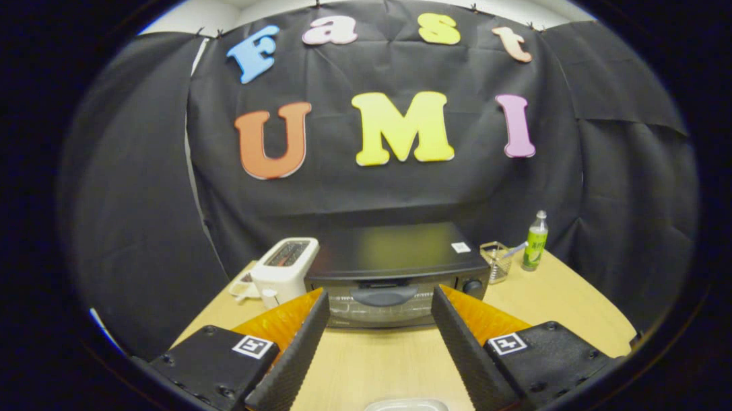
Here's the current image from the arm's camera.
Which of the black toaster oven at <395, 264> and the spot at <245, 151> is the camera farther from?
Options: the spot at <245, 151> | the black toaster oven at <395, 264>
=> the spot at <245, 151>
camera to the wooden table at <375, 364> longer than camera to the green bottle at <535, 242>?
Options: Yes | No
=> No
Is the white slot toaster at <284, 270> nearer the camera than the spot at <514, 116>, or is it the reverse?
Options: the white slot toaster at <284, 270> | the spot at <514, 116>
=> the white slot toaster at <284, 270>
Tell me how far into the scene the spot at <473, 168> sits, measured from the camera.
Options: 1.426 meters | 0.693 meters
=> 0.693 meters
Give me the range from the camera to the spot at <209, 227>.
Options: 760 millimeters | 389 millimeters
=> 760 millimeters
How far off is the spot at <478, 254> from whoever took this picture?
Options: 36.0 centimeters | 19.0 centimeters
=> 36.0 centimeters
